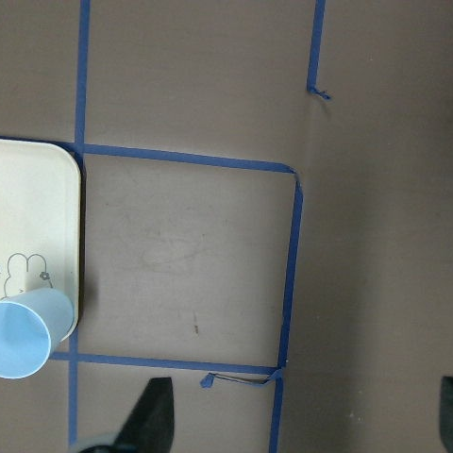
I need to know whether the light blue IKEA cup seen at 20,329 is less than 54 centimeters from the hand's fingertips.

Yep.

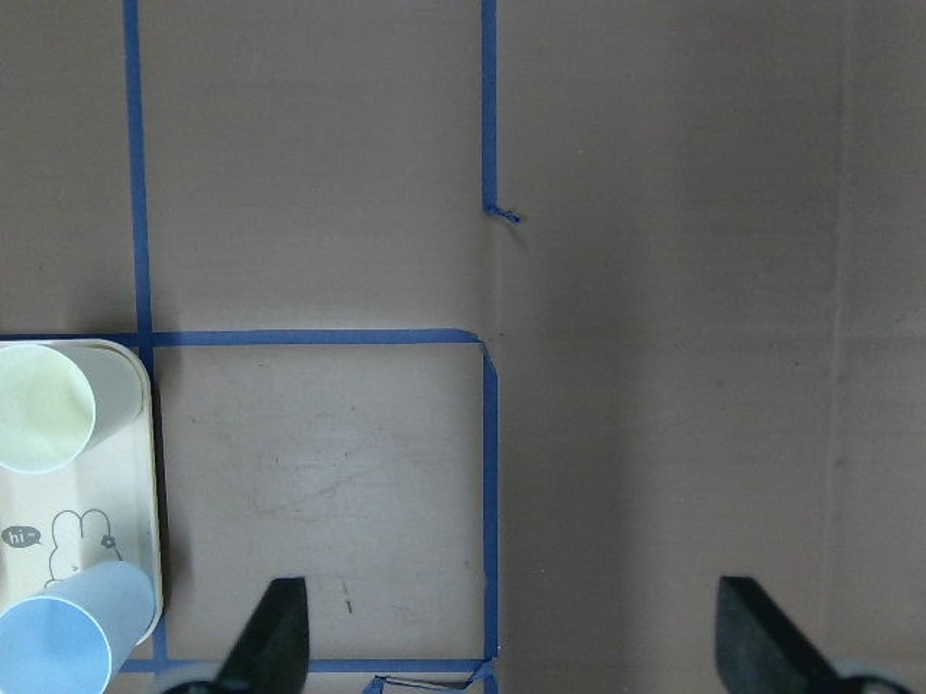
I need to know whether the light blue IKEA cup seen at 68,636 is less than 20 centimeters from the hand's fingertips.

Nope.

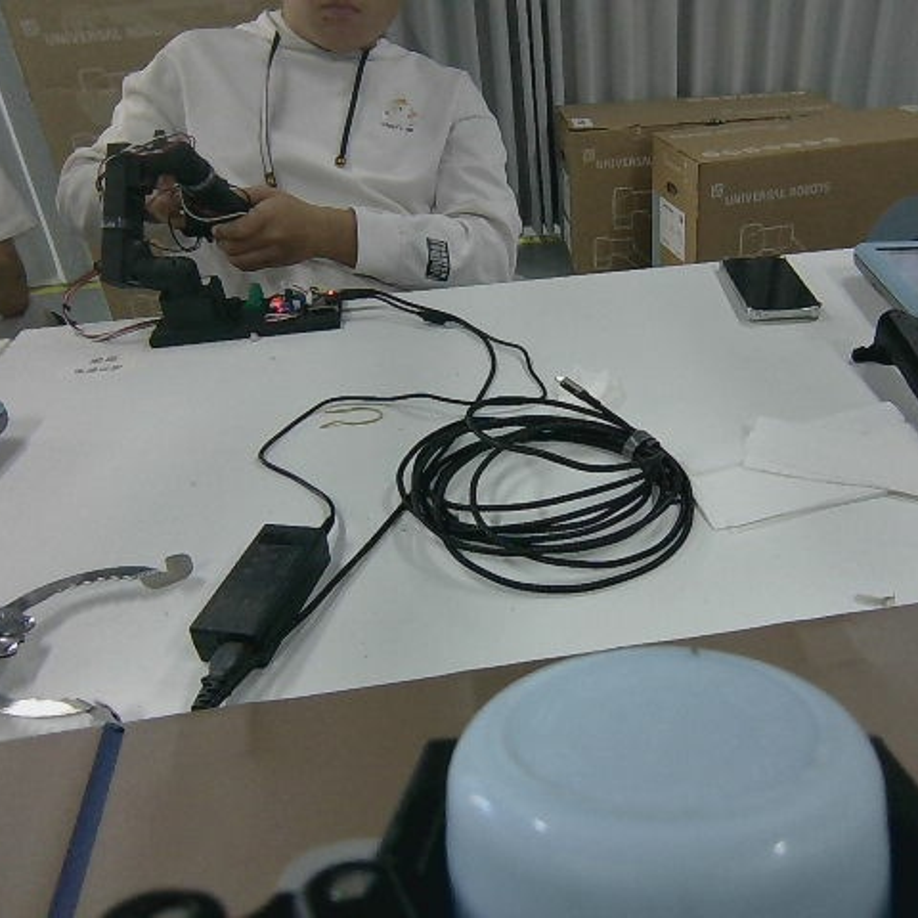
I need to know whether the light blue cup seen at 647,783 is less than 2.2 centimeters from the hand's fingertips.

Nope.

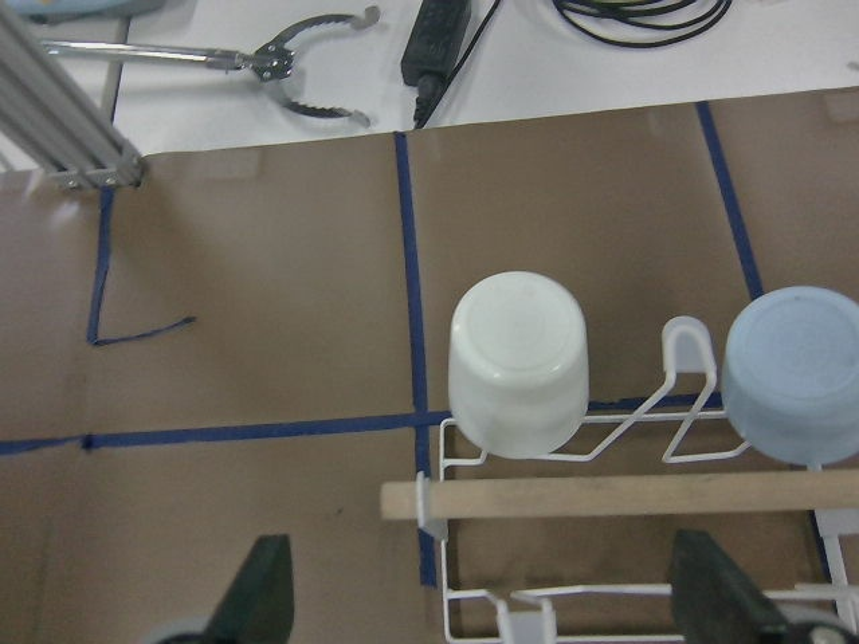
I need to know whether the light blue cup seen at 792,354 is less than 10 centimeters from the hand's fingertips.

Nope.

